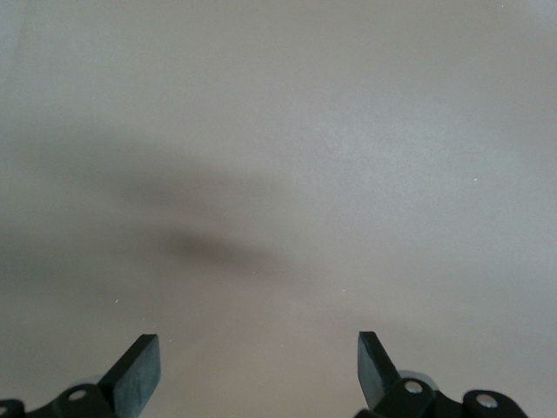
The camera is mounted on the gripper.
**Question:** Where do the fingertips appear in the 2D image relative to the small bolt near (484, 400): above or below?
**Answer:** above

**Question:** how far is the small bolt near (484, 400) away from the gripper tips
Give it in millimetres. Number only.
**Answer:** 97

